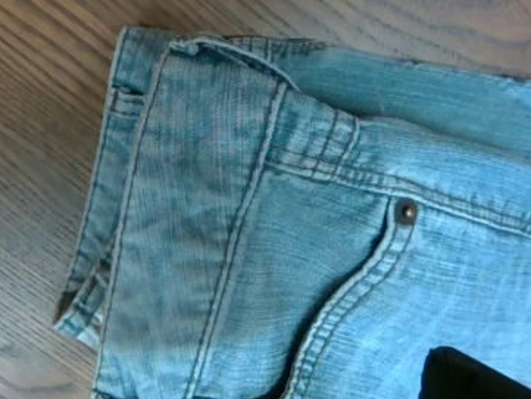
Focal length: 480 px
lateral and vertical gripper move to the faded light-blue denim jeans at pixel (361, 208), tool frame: 76 mm right; 30 mm down.
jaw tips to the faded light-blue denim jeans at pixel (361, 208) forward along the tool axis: 125 mm.
